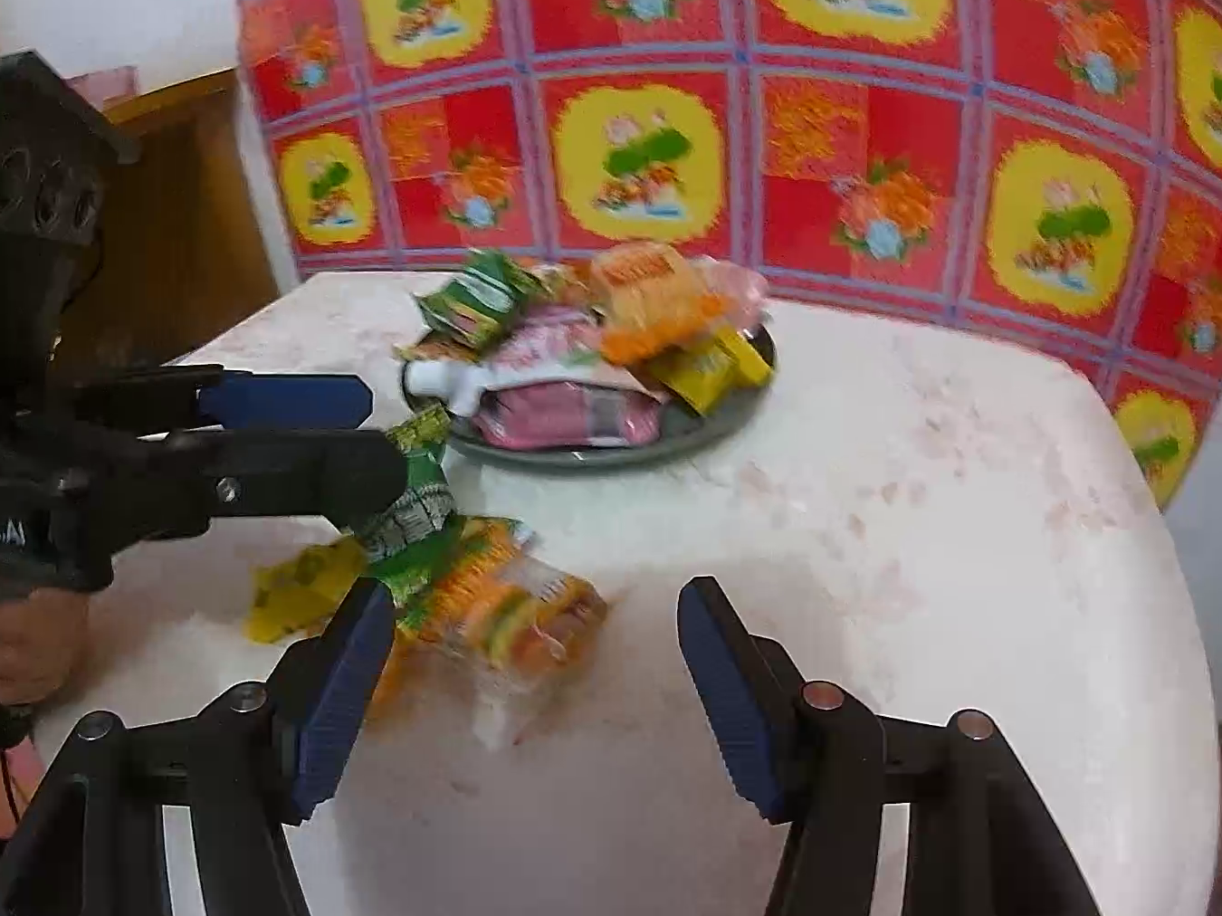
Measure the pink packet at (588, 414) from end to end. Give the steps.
Real span ≈ 6.8 cm
Opposite edges: (474, 417), (660, 413)
Span in the image = √((660 − 474)² + (417 − 413)²) = 186 px
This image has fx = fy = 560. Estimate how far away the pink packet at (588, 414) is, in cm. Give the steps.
Distance from the camera = focal length × real span / span in the image = 560 × 6.8 / 186 = 20.5 cm
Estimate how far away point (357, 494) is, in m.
0.12
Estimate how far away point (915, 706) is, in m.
0.11
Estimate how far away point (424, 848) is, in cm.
10.8
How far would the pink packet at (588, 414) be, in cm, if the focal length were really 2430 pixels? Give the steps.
Distance from the camera = focal length × real span / span in the image = 2430 × 6.8 / 186 = 88.8 cm
